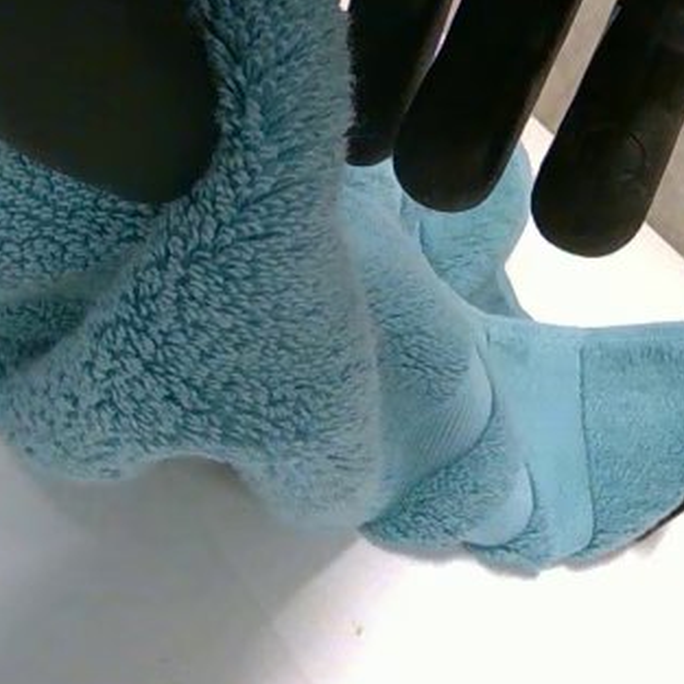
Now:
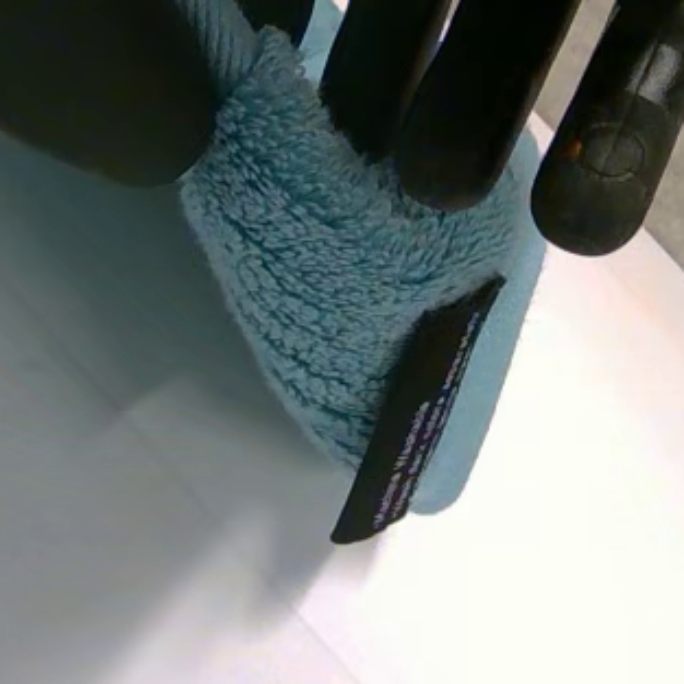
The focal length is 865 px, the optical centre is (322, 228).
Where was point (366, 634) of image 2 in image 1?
out of view
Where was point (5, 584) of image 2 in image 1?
out of view
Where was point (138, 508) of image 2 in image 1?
out of view
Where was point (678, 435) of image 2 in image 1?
out of view
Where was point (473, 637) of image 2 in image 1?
out of view
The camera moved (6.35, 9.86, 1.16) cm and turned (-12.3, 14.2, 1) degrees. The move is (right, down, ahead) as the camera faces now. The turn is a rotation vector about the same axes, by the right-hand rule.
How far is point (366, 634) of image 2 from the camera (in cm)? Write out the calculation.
Same point in image 1: out of view, so can't triangulate
Depth ~ 19.3 cm
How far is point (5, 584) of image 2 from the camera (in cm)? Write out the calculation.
Same point in image 1: out of view, so can't triangulate
Depth ~ 14.7 cm
